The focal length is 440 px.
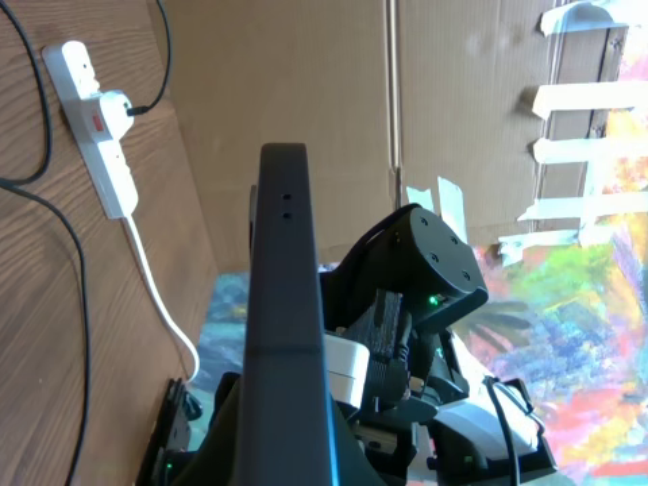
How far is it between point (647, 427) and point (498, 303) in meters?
0.740

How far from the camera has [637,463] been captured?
1.522 m

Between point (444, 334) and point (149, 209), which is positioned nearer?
point (444, 334)

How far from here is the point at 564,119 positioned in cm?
92.7

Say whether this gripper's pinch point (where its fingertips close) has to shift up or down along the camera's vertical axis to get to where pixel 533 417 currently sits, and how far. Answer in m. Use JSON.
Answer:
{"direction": "down", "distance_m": 0.139}

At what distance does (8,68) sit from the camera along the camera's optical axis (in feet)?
1.250

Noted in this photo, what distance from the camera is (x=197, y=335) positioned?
2.741 ft

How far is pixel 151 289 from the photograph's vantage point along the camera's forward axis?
63.3 centimetres

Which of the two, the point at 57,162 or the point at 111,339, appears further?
the point at 111,339

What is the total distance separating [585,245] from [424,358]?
0.975 metres

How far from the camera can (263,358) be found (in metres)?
0.072

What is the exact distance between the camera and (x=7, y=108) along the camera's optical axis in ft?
1.223

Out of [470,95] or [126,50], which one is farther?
[470,95]

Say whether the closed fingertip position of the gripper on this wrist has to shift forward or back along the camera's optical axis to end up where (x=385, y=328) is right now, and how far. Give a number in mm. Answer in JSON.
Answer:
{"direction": "forward", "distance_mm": 86}

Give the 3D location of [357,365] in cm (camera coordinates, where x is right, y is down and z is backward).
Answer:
(1.2, 4.5, -16.4)

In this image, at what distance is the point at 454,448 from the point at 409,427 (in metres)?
0.286

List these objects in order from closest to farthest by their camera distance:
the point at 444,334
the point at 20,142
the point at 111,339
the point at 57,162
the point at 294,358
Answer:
the point at 294,358 → the point at 444,334 → the point at 20,142 → the point at 57,162 → the point at 111,339

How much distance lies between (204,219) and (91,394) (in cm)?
57.8

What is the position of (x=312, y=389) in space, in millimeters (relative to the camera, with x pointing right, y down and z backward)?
(-2, 23, -69)

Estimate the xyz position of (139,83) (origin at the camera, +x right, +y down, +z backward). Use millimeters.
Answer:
(-301, -262, -693)

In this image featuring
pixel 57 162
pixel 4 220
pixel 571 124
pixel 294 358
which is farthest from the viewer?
pixel 571 124

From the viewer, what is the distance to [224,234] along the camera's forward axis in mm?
1012

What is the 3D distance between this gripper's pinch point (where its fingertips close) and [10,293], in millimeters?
363

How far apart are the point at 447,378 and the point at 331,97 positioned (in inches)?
27.00

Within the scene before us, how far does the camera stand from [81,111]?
45.9cm

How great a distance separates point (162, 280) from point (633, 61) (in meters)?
0.963

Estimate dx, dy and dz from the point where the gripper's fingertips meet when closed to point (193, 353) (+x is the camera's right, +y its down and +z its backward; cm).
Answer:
(-21.4, 15.4, -63.9)
